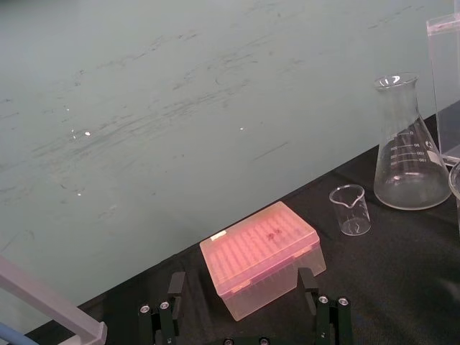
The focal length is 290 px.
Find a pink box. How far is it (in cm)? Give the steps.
Pixel: (260, 254)
Opposite edges: (213, 284), (315, 231)
Apparent size = √((315 − 213)² + (284 − 231)²) = 115 px
Physical size ≈ 11.3 cm
Distance from the camera = focal length × physical size ÷ apparent size = 290 × 11.3 ÷ 115 = 28.5 cm
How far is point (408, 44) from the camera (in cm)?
73.5
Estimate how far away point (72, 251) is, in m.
0.622
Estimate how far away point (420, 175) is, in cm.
30.5
